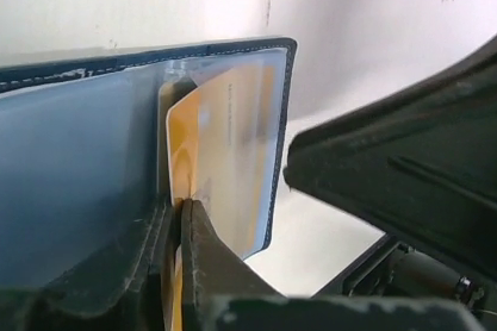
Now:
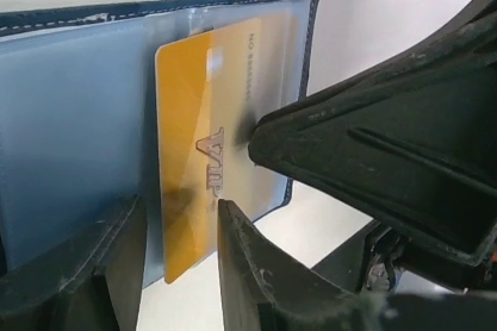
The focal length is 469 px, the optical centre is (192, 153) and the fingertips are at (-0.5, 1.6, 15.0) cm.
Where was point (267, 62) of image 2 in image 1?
[245, 111]
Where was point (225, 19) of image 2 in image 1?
[203, 71]
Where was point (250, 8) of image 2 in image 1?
[228, 59]
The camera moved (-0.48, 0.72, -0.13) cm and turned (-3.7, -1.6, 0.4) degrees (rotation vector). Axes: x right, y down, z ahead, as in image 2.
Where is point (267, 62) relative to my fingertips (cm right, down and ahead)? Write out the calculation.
Match in image 1: (245, 111)
Lens distortion: small
With the camera's turn undone = (245, 111) rotated by (3.7, 1.6, -0.4) degrees = (258, 80)
Disparity in y = 80 - 62 = 18 px
Pixels from centre = 80 - 153 = -73 px
Depth = (focal length × move down - pixels from centre × move ahead) / disparity = (469 × 0.72 - (-73) × (-0.13)) / 18 = (337.68 - 9.49) / 18 = 328.19 / 18 = 18.2 cm
Right of the camera = (x - centre x) × depth / focal length = (267 - 192) × 18.2 / 469 = 2.9 cm
Down from the camera = (y - centre y) × depth / focal length = (62 - 153) × 18.2 / 469 = -3.5 cm
Offset = (right, down, depth) - fingertips = (2.9, -3.5, 18.2) - (-0.5, 1.6, 15.0) = (3.4, -5.1, 3.2) cm
Between the fingers? no
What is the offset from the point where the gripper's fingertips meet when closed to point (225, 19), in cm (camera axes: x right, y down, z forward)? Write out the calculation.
Match in image 1: (203, 71)
Lens distortion: small
With the camera's turn undone = (203, 71) rotated by (3.7, 1.6, -0.4) degrees = (216, 39)
Disparity in y = 39 - 19 = 20 px
Pixels from centre = 39 - 153 = -114 px
Depth = (focal length × move down - pixels from centre × move ahead) / disparity = (469 × 0.72 - (-114) × (-0.13)) / 20 = (337.68 - 14.82) / 20 = 322.86 / 20 = 16.1 cm
Right of the camera = (x - centre x) × depth / focal length = (225 - 192) × 16.1 / 469 = 1.1 cm
Down from the camera = (y - centre y) × depth / focal length = (19 - 153) × 16.1 / 469 = -4.6 cm
Offset = (right, down, depth) - fingertips = (1.1, -4.6, 16.1) - (-0.5, 1.6, 15.0) = (1.6, -6.2, 1.1) cm
Between the fingers? no
